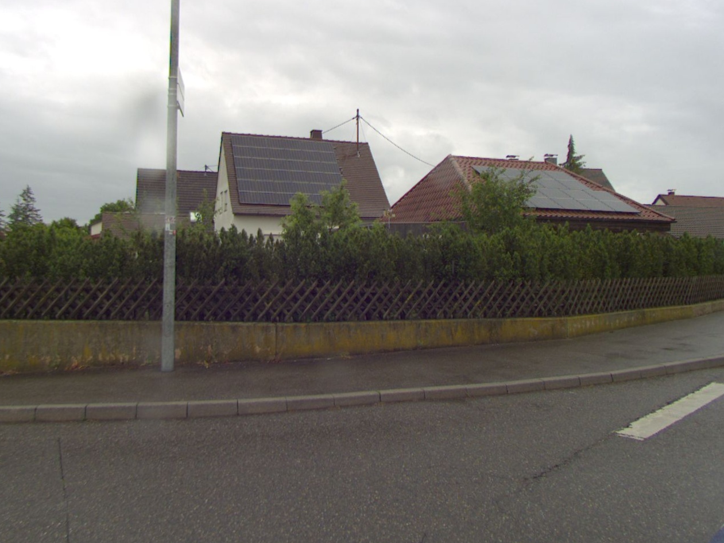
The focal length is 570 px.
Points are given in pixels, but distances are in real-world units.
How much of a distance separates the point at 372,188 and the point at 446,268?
82.2ft

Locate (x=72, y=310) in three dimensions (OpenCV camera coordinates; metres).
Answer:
(-3.98, 0.53, 7.43)

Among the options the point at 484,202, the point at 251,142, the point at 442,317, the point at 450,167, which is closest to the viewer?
the point at 442,317

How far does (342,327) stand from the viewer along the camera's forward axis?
8112 millimetres

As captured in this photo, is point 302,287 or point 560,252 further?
point 560,252

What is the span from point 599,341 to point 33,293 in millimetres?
8467

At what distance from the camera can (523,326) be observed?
949cm

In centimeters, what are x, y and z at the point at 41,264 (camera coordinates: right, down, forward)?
(-453, -9, 756)

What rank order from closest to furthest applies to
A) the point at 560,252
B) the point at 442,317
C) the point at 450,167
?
the point at 442,317 → the point at 560,252 → the point at 450,167

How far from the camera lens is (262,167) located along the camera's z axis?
104ft

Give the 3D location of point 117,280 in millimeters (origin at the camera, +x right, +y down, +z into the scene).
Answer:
(-3336, 125, 7437)

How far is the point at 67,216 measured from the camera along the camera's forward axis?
3737 centimetres

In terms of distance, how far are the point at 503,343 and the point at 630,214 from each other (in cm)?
1346

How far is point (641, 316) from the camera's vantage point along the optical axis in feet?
37.9

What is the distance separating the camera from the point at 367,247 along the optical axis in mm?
8389

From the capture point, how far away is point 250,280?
7728 millimetres

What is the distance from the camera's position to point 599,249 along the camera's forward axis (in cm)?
1139

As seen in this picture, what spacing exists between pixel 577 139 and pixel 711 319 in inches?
1473

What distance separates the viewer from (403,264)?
919 centimetres

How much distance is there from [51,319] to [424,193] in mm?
17485

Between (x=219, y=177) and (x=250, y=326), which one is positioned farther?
(x=219, y=177)

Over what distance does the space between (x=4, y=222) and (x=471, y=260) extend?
37.6 metres

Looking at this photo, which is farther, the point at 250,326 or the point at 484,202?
the point at 484,202
